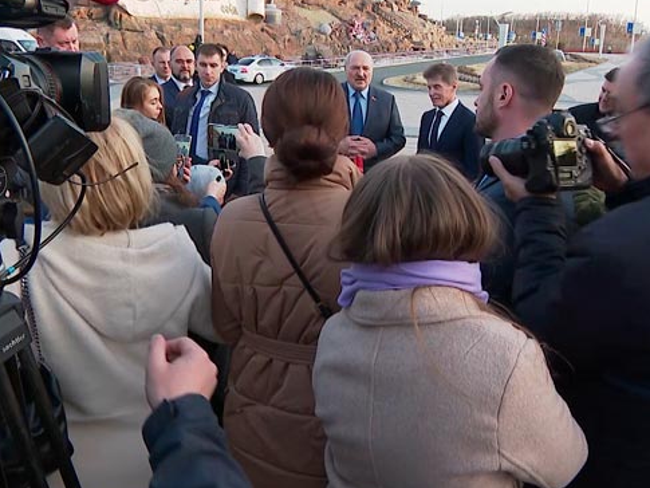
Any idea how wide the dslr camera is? 0.15 m
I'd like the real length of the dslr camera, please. 0.21 m
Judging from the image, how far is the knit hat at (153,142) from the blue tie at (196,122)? 1.72 m
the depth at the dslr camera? 1.39 m
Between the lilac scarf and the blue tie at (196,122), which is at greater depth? the blue tie
